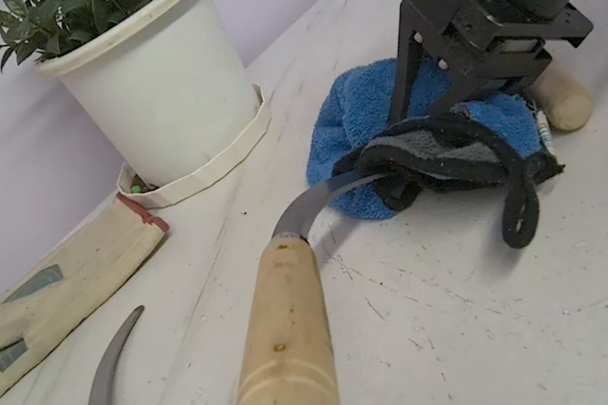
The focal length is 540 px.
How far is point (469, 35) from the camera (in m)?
0.23
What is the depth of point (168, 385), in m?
0.31
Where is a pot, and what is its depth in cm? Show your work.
Location: (156, 80)
Endpoints: (125, 19), (215, 156)
Span in pixels = sqrt((215 - 125)^2 + (156 - 19)^2) = 164 px
Real span ≈ 12.5 cm
Distance from the camera = focal length * real span / span in pixels = 540 * 12.5 / 164 = 41.2 cm
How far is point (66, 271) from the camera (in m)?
0.46
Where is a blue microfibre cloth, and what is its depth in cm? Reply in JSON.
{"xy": [352, 116], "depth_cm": 33.2}
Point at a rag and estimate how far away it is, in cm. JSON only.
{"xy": [475, 146], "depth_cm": 26.9}
